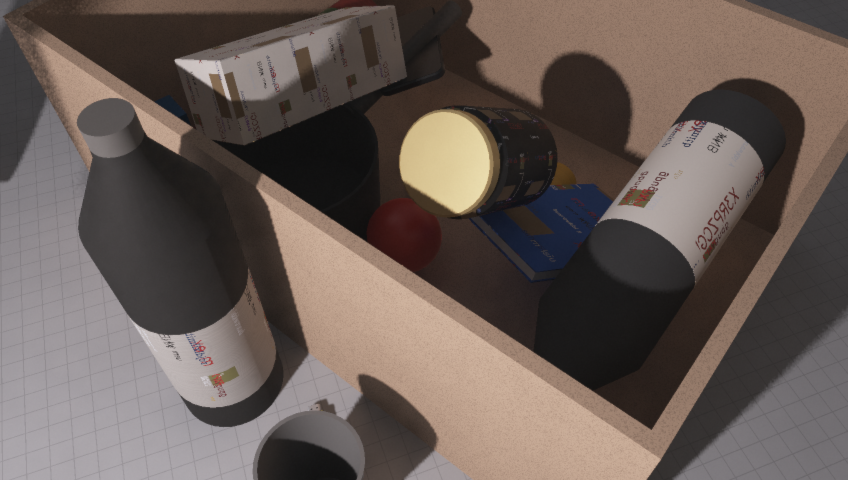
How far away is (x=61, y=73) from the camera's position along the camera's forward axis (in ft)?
1.910

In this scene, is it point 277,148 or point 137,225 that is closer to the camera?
point 137,225

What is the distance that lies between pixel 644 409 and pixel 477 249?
21.7 centimetres

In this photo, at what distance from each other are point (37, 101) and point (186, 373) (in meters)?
0.512

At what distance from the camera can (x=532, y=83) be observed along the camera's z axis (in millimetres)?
797

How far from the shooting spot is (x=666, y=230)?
0.516 m

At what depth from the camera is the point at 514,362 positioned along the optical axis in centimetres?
39.1

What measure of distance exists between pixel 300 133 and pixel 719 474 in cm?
51.1

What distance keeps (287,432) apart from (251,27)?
490mm

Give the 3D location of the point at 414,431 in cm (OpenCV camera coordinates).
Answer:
(-0.8, 15.9, 58.7)

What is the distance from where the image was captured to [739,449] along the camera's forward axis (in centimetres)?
58.3

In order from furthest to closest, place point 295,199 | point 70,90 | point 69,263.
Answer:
1. point 69,263
2. point 70,90
3. point 295,199

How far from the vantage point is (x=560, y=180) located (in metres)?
0.715

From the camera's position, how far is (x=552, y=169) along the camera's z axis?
0.586 m

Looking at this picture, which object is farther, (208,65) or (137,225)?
(208,65)

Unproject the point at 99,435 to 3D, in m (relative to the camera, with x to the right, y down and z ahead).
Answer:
(-0.273, 0.164, 0.594)

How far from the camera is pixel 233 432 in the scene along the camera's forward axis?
0.595 m
